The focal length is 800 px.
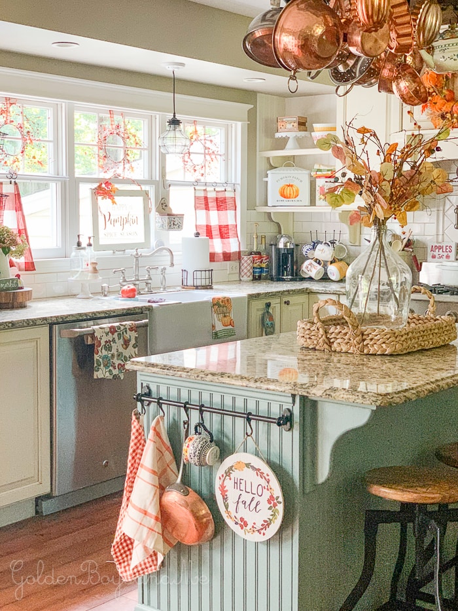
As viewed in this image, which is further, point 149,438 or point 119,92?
point 119,92

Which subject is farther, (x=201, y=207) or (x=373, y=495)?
(x=201, y=207)

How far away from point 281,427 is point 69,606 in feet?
4.24

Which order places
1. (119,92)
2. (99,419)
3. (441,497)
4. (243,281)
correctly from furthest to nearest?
(243,281), (119,92), (99,419), (441,497)

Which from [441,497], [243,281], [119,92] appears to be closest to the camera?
[441,497]

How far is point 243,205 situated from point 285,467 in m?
3.87

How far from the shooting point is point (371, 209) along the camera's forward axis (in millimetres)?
2762

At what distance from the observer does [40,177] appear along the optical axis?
189 inches

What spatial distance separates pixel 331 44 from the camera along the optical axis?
2.20 m

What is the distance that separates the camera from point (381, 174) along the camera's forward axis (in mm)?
2684

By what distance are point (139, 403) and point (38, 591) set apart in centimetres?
102

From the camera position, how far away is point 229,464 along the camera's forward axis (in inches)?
96.7

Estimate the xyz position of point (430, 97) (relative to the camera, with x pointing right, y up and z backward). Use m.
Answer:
(0.72, 0.74, -2.85)

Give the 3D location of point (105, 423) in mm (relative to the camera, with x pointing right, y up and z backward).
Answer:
(-652, -620, -4207)

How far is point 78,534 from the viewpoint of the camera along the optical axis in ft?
12.3

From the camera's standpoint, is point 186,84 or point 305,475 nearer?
point 305,475

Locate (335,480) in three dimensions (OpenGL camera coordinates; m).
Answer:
(0.34, -0.56, -2.54)

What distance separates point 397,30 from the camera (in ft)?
8.14

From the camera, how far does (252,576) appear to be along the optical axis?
2.48 m

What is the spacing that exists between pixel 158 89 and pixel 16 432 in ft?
8.48

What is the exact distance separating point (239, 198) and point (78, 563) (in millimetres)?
3323

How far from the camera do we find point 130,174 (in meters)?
5.33

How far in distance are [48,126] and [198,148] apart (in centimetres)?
131
